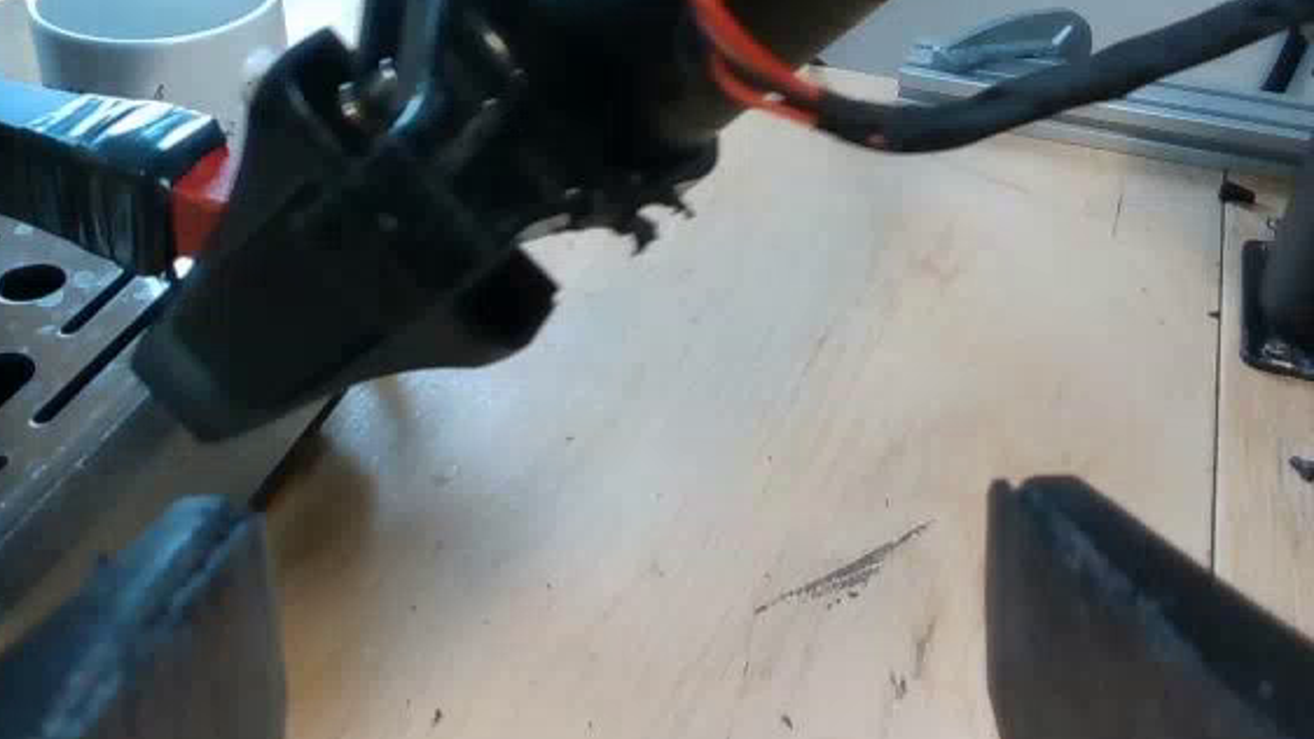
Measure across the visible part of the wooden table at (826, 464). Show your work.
Physical size ≈ 27.0 cm
Endpoints: (309, 464), (1209, 464)
Size in the image = 1209 − 309 = 900 px
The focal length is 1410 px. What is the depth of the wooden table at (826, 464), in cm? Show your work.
Distance from the camera = focal length × physical size / size in the image = 1410 × 27.0 / 900 = 42.3 cm
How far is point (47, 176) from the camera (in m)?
0.258
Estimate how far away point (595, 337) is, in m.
0.477
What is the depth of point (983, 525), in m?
0.408
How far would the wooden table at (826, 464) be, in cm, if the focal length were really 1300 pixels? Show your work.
Distance from the camera = focal length × physical size / size in the image = 1300 × 27.0 / 900 = 39.0 cm
